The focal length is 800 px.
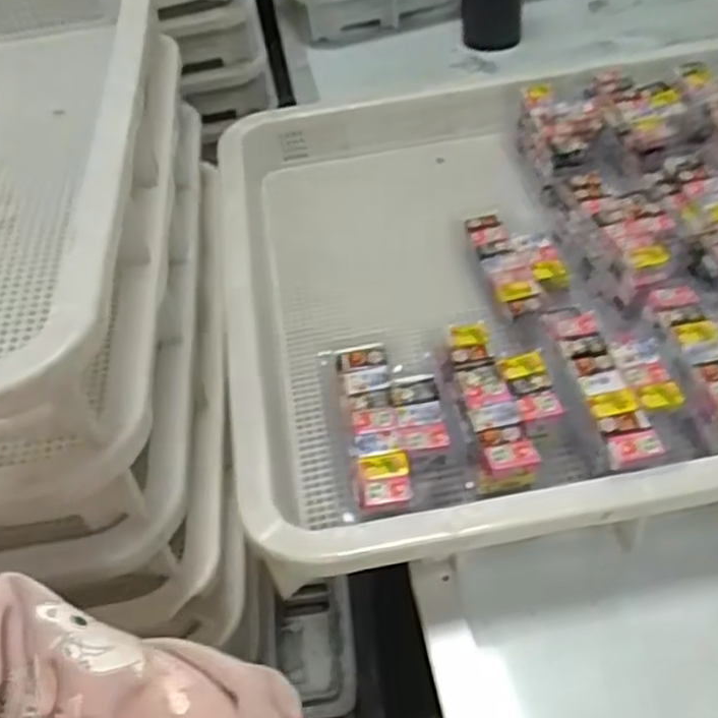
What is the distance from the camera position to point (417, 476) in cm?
45.1

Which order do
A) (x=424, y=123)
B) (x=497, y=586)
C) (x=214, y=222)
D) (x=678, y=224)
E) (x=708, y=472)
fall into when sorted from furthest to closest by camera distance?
(x=424, y=123), (x=214, y=222), (x=678, y=224), (x=497, y=586), (x=708, y=472)

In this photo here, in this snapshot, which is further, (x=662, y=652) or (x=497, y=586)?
(x=497, y=586)

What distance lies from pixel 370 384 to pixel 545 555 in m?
0.146

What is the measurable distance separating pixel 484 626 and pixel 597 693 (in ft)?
0.224

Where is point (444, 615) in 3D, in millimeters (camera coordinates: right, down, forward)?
(49, 146, 447)

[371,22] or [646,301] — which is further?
[371,22]

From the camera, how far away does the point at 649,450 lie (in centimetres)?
42.4

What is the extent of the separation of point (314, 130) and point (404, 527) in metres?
0.447

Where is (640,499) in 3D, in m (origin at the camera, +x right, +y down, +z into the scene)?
(0.146, 0.073, 0.409)

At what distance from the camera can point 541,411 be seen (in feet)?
1.486

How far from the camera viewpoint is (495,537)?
1.329 ft

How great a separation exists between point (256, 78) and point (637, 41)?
1.453ft

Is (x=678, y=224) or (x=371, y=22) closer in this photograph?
(x=678, y=224)

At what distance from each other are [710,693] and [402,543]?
0.175 meters

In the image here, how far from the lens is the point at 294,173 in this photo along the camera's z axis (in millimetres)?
761

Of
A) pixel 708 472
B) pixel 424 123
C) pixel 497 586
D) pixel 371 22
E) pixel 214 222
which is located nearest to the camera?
pixel 708 472

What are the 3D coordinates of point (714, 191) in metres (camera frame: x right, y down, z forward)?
(0.263, -0.123, 0.595)

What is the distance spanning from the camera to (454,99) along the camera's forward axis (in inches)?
29.40

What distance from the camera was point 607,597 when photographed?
17.44 inches

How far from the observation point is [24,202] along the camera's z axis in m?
0.495

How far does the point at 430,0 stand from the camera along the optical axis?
1.017 m

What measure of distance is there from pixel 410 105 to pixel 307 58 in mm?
309
